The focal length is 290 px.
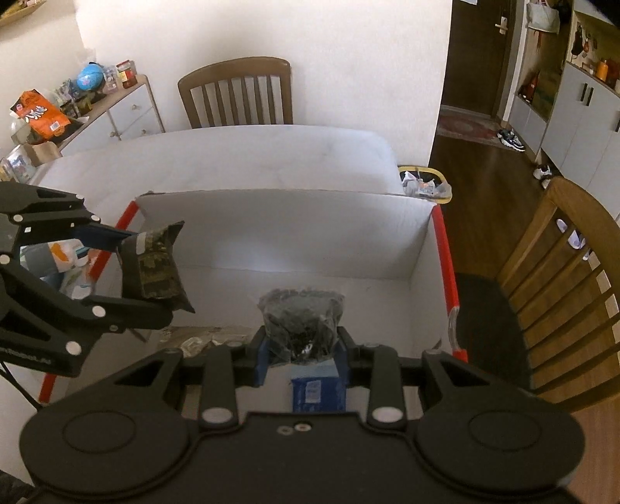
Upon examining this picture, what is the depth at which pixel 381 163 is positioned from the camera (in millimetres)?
491

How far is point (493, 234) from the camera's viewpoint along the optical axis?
47.35 inches

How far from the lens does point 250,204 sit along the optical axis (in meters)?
0.246

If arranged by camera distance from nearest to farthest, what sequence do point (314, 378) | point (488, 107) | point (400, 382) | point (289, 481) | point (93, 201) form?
1. point (289, 481)
2. point (400, 382)
3. point (314, 378)
4. point (93, 201)
5. point (488, 107)

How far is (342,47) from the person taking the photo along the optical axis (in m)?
0.753

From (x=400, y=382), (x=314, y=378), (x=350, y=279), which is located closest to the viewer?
(x=400, y=382)

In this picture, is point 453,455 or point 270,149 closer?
point 453,455

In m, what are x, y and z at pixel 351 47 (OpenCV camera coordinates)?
(0.138, -0.749, 0.751)

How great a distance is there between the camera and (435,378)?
71 millimetres

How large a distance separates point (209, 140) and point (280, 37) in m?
0.588

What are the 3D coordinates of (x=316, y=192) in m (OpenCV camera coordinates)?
(0.006, -0.068, 0.243)

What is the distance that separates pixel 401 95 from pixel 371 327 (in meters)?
0.942

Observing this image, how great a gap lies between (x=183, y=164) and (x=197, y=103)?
26.73 inches

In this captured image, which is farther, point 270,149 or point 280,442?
point 270,149

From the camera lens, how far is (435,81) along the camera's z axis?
2.617 feet

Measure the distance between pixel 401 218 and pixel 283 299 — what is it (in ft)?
0.595

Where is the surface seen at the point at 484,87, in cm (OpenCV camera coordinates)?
(152.5, -162.1, 181.4)

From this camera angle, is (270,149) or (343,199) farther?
(270,149)

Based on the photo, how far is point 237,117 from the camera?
0.998 metres

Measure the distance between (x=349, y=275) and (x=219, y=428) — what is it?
0.287 metres

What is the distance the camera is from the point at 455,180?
1.425 metres

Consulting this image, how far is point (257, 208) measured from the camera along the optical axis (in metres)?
0.251

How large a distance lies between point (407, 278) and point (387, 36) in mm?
885
